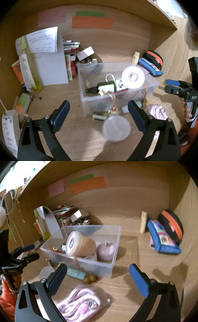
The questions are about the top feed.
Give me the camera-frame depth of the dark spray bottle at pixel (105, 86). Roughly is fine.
22 cm

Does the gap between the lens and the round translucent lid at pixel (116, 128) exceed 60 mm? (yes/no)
Yes

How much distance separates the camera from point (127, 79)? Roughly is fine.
20 cm

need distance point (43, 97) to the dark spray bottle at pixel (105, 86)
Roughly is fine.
22 cm

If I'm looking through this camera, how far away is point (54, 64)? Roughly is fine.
23 cm

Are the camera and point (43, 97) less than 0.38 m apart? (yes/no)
Yes

